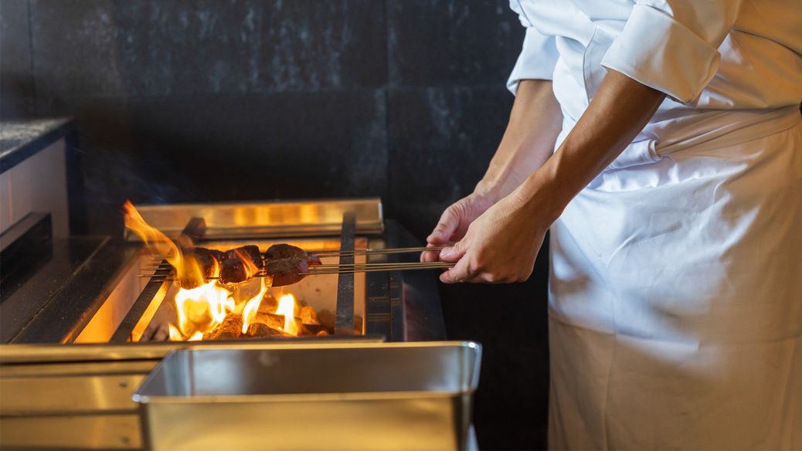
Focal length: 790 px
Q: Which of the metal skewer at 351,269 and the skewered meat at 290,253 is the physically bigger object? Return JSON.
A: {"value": "metal skewer"}
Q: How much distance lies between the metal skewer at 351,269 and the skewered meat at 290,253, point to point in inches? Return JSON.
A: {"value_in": 3}
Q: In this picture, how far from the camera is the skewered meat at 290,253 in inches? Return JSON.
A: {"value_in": 36}
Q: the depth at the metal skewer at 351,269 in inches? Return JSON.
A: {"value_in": 35}
